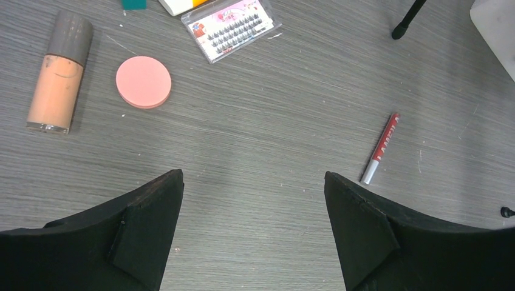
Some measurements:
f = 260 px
- How far does the hand need to go straight ahead to be even with the grey cap? [cm] No need to be exact. Digits only.
= 16
- Which is nearer the gripper: the red pencil, or the pink round compact?
= pink round compact
- I need to center on the grey cap. Shift left or right?
= left
